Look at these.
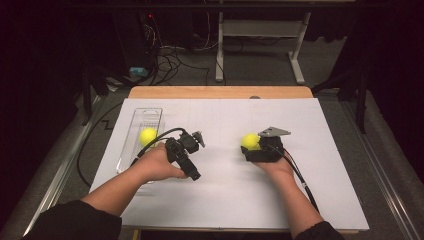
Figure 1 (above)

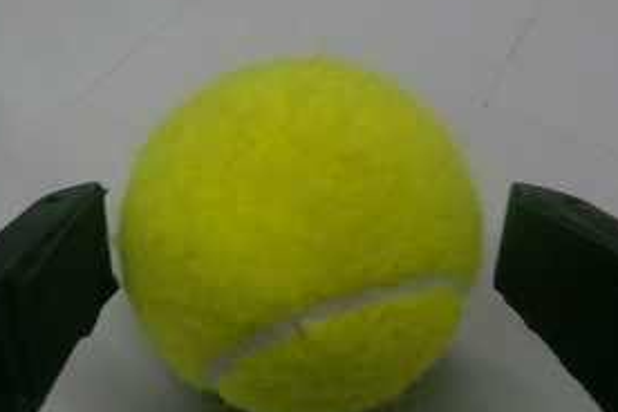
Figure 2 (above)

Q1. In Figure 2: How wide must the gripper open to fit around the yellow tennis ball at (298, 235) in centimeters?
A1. 5.8 centimetres.

